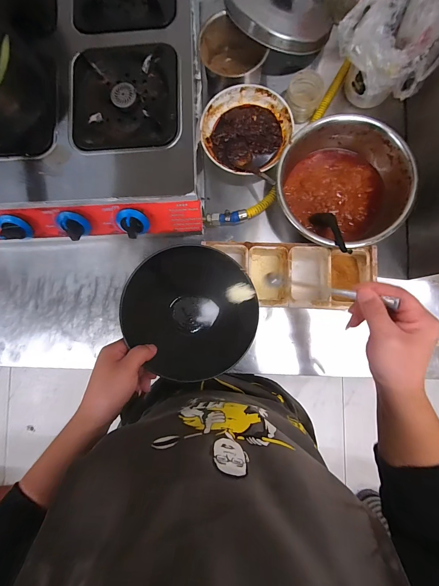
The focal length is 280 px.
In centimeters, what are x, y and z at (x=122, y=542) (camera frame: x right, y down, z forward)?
(-6.3, 16.3, 18.1)

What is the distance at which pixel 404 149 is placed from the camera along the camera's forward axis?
45.9cm

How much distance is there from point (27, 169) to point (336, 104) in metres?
0.640

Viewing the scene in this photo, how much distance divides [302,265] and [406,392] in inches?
11.81

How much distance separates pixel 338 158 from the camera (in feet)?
1.765

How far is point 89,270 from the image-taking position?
0.573m

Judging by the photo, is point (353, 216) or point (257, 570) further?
point (353, 216)

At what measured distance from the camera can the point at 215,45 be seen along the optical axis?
1.823ft

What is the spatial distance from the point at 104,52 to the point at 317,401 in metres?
1.336

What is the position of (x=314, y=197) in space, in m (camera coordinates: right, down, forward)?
(0.184, -0.186, 0.538)

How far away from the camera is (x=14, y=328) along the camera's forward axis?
568 mm

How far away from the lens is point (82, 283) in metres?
0.572

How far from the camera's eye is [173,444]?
26.7 cm

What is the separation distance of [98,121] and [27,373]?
1.281m

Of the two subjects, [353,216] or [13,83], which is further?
[353,216]

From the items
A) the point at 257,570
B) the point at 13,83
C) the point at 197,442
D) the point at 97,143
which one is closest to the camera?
the point at 257,570

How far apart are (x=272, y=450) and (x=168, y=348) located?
0.828ft

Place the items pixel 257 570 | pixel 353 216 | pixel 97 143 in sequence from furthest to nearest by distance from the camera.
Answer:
pixel 353 216
pixel 97 143
pixel 257 570

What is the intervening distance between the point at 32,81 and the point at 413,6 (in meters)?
0.597

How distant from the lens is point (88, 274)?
57.3 cm

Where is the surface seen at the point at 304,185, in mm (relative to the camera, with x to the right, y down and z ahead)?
(165, -208, 537)

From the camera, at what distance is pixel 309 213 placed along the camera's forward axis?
0.537 m

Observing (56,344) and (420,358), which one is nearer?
(420,358)
